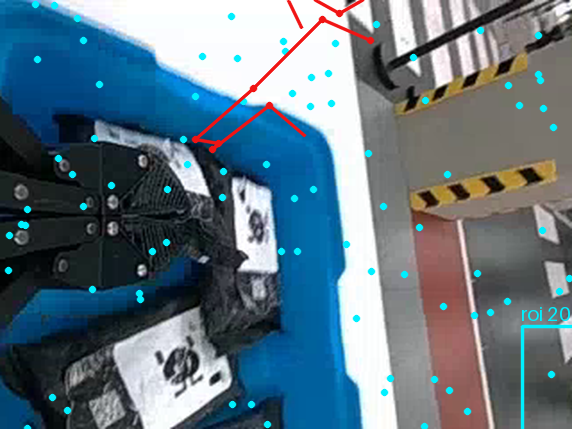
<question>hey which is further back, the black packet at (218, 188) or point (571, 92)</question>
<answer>point (571, 92)</answer>
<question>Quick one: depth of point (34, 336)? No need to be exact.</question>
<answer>218 mm</answer>
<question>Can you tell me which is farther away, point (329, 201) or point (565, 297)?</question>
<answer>point (565, 297)</answer>
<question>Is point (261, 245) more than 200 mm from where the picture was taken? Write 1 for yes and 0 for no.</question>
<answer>1</answer>
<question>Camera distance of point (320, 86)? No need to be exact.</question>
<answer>477 mm</answer>
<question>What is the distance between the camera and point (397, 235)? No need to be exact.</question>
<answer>2176 mm</answer>
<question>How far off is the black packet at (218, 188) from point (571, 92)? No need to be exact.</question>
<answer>2217 mm</answer>
